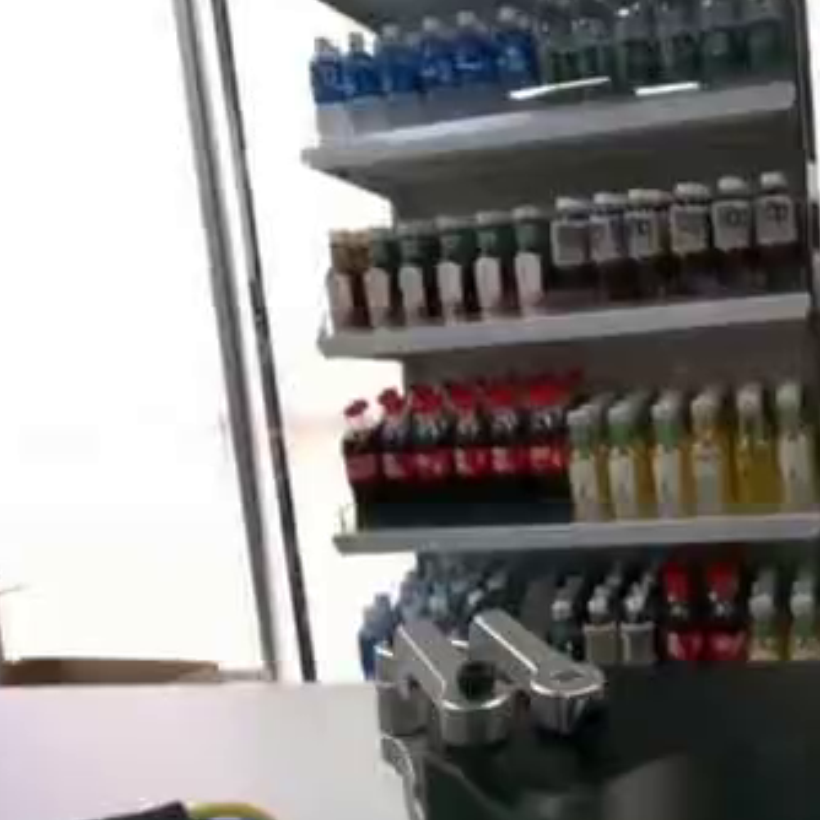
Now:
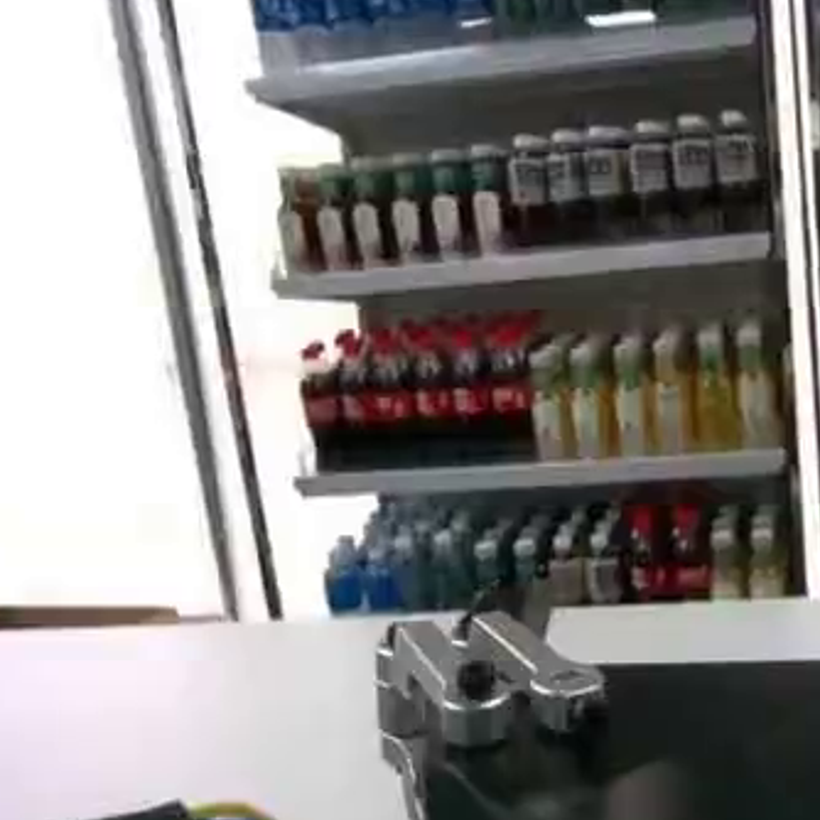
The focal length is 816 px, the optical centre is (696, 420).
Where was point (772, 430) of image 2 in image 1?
[812, 493]
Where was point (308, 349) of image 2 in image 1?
[351, 407]
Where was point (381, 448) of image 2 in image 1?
[420, 505]
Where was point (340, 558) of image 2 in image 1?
[374, 616]
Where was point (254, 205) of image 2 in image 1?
[307, 267]
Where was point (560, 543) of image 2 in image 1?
[596, 606]
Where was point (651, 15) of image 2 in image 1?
[694, 83]
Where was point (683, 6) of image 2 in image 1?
[724, 73]
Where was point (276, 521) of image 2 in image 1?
[313, 578]
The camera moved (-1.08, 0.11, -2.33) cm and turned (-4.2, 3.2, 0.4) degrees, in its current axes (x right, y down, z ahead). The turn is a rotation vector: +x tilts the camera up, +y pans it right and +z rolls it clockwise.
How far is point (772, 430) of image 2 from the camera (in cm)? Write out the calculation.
Same point in image 1: (812, 493)
Lens distortion: small
Without the rotation = (812, 493) rotated by (4.2, -3.2, -0.4) degrees = (766, 432)
Parallax in x = 766 - 772 = -6 px, too small to triangulate
Depth by eye ≈ 138.9 cm
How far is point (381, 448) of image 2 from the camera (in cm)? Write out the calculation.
Same point in image 1: (420, 505)
Lens distortion: small
Without the rotation = (420, 505) rotated by (4.2, -3.2, -0.4) degrees = (370, 448)
Parallax in x = 370 - 381 = -11 px
Pixels from centre = 370 - 696 = -326 px
Depth = (focal length × move right - pixels from centre × move ahead) / parallax = (816 × (-1.08) - (-326) × (-2.33)) / (-11) = (-881.28 - 759.58) / (-11) = -1640.86 / (-11) = 149.2 cm
